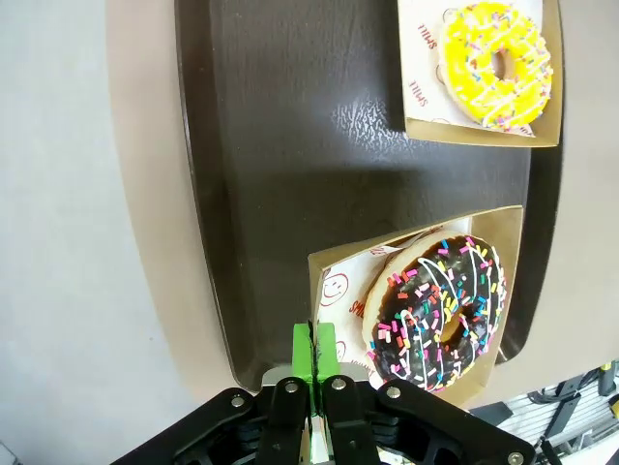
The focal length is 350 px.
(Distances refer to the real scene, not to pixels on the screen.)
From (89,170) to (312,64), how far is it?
200 millimetres

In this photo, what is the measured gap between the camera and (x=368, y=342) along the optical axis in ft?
0.537

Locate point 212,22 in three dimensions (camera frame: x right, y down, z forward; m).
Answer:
(-0.069, -0.153, 0.211)

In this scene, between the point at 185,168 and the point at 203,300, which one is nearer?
the point at 185,168

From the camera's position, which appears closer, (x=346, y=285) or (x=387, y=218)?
(x=346, y=285)

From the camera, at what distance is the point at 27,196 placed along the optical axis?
0.846 feet

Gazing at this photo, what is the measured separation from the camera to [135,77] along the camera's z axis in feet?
0.742

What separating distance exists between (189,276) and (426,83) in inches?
9.56

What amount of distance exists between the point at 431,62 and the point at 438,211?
11.5cm

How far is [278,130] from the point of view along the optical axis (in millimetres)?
242

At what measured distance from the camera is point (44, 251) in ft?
0.918

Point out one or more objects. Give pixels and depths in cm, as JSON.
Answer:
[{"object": "sprinkle donut", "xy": [440, 310], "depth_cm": 16.0}]

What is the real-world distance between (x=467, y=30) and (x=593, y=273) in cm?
30.1

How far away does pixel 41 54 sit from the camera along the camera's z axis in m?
0.211

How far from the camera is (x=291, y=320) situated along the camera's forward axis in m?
0.302

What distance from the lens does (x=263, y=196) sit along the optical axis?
0.261 metres

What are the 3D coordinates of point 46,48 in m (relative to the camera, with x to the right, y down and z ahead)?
(-0.227, -0.163, 0.209)
